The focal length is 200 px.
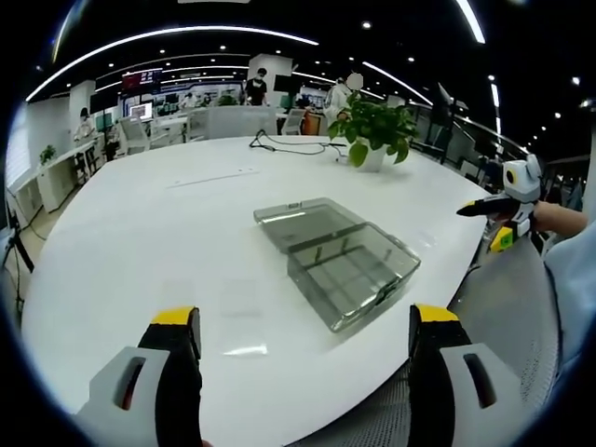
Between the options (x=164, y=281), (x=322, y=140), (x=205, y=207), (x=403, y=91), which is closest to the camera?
(x=164, y=281)

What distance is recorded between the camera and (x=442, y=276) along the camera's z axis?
0.287 m

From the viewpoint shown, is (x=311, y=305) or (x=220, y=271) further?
(x=220, y=271)

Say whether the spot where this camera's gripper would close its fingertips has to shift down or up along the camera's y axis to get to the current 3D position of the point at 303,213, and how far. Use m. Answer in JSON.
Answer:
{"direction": "up", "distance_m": 0.074}

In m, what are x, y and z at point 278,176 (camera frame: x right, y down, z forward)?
(-0.070, -0.133, 0.559)

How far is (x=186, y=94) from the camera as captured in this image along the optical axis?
14.028ft

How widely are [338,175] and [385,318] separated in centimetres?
50.0

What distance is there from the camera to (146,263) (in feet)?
0.751

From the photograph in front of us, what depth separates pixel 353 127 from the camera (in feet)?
2.094

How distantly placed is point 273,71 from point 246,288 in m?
5.899

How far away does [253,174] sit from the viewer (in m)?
0.550

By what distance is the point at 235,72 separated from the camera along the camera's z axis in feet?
14.641

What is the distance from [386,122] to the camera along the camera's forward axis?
583mm

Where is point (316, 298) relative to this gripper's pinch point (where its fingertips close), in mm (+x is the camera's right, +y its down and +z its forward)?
(11, 27, 92)

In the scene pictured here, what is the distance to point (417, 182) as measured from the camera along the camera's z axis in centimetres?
74.9

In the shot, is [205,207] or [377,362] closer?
[377,362]

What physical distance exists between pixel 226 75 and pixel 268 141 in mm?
5786

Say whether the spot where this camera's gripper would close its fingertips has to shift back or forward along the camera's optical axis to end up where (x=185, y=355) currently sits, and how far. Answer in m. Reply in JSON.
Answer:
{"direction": "back", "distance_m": 0.056}

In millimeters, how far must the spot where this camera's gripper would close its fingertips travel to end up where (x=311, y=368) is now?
100

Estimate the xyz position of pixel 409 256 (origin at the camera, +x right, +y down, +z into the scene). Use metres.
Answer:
(0.157, 0.051, 0.257)

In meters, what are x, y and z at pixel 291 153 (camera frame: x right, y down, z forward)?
(-0.047, -0.294, 0.799)

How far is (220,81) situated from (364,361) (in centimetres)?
671.4

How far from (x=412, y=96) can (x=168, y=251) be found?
591.0cm

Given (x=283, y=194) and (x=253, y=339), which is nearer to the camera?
(x=253, y=339)

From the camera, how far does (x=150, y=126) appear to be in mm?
1914

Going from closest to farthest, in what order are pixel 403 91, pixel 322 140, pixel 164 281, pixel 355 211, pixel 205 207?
1. pixel 164 281
2. pixel 205 207
3. pixel 355 211
4. pixel 322 140
5. pixel 403 91

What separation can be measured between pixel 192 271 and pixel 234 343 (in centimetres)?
12.3
